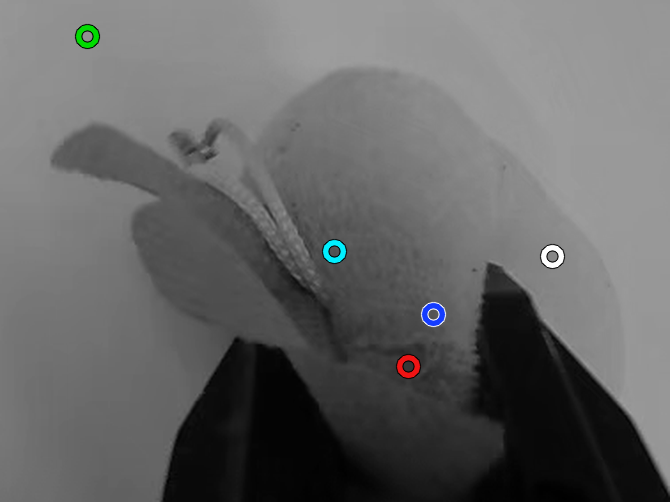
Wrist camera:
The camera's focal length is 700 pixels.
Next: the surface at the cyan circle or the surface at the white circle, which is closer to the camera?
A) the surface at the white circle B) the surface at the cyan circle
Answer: B)
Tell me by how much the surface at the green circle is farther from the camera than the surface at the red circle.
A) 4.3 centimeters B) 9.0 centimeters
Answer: A)
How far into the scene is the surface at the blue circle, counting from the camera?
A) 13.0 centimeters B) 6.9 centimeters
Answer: B)
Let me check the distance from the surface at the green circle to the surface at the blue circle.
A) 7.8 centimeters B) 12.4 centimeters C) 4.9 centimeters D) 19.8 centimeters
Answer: A)
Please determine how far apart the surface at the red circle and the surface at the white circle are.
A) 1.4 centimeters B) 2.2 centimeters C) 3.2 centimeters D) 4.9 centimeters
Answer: D)
